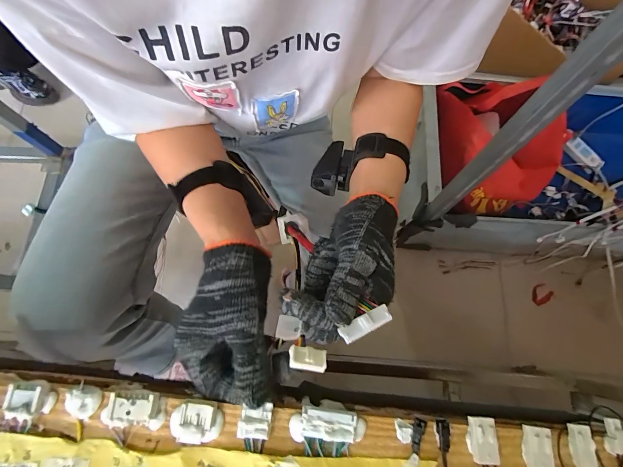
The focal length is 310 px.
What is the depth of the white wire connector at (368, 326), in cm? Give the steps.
Edge pixels: (341, 337), (388, 310)
Physical size: about 3.7 cm
Size in the image = sqrt((388 - 341)^2 + (337 - 310)^2) = 54 px
Depth = focal length * physical size / size in the image = 310 * 3.7 / 54 = 21.2 cm
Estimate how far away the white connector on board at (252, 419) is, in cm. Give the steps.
Edge pixels: (266, 402), (266, 440)
Physical size: about 2.6 cm
Size in the image = 440 - 402 = 38 px
Depth = focal length * physical size / size in the image = 310 * 2.6 / 38 = 21.2 cm
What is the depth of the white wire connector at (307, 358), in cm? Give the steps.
Edge pixels: (289, 356), (326, 361)
Physical size: about 2.3 cm
Size in the image = sqrt((326 - 289)^2 + (361 - 356)^2) = 37 px
Depth = focal length * physical size / size in the image = 310 * 2.3 / 37 = 19.3 cm
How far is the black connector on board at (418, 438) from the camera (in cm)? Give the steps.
Edge pixels: (421, 418), (412, 453)
Physical size: about 2.5 cm
Size in the image = sqrt((421 - 412)^2 + (453 - 418)^2) = 36 px
Depth = focal length * physical size / size in the image = 310 * 2.5 / 36 = 21.5 cm
